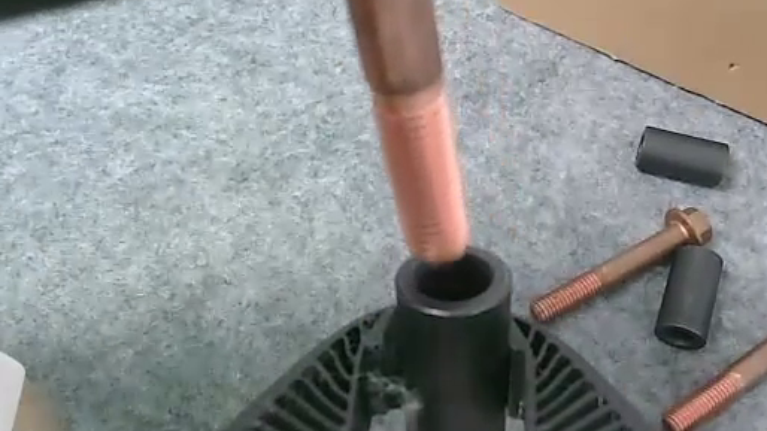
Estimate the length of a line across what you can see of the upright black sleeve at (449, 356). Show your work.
Real span ≈ 2.2 cm
Endpoints: (380, 352), (510, 360)
Span in the image = √((510 − 380)² + (360 − 352)²) = 130 px
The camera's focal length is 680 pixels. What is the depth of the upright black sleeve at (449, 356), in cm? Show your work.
Distance = focal length × real span ÷ span in the image = 680 × 2.2 ÷ 130 = 11.5 cm
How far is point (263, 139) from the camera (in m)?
0.285
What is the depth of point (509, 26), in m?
0.321
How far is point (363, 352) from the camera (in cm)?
11.2
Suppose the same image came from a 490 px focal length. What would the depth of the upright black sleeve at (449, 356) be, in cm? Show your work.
Distance = focal length × real span ÷ span in the image = 490 × 2.2 ÷ 130 = 8.3 cm
